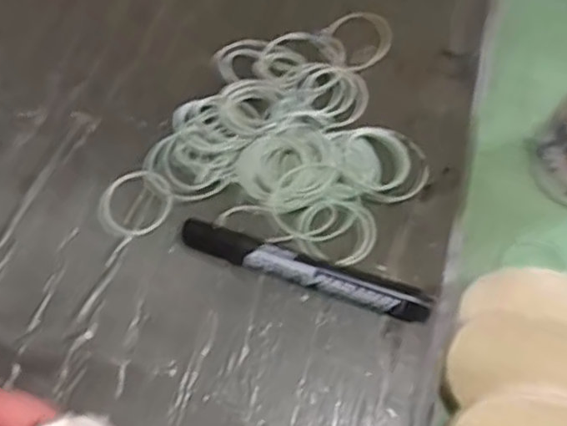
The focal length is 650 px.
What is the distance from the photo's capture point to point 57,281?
367mm

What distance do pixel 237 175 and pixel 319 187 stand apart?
0.169 feet

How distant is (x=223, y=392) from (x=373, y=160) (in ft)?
0.521

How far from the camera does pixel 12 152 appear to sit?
404 millimetres

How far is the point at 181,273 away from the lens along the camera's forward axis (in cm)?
36.9

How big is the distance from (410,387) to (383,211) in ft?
0.332

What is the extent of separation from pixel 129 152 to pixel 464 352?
0.231 metres

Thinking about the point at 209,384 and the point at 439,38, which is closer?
the point at 209,384

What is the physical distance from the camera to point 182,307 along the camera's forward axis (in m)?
0.360

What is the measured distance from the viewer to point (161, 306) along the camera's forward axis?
0.361 m

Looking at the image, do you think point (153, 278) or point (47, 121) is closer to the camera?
point (153, 278)

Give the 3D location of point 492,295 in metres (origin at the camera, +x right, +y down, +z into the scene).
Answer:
(0.122, 0.048, 0.383)

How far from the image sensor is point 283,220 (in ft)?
1.244

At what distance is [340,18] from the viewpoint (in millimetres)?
448

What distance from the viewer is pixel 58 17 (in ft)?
1.496

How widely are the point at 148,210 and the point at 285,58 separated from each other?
0.136m

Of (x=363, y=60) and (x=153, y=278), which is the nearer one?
(x=153, y=278)

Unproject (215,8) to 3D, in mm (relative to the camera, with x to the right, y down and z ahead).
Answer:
(-48, -143, 456)

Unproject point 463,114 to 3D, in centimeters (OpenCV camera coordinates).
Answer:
(11.3, -6.2, 41.3)

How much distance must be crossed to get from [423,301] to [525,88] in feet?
0.727

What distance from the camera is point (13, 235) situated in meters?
0.381

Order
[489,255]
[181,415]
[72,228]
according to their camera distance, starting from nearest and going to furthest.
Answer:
[181,415]
[72,228]
[489,255]

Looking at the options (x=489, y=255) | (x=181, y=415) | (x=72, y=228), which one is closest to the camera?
(x=181, y=415)
